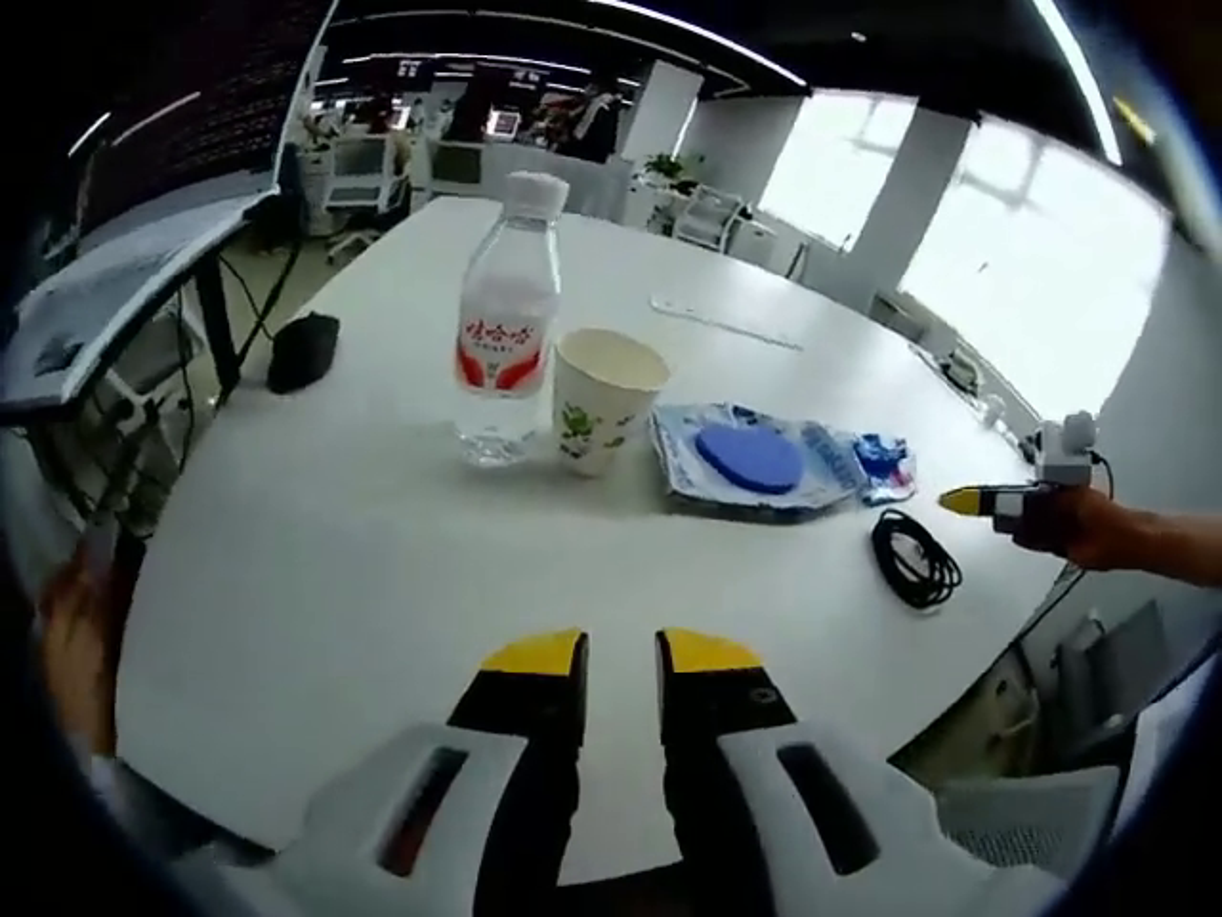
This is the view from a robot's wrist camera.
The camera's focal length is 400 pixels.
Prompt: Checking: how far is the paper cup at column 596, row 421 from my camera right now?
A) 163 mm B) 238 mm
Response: B)

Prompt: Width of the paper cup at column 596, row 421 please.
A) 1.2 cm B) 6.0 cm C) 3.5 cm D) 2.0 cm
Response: B)

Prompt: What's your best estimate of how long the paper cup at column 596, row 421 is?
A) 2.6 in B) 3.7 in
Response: B)

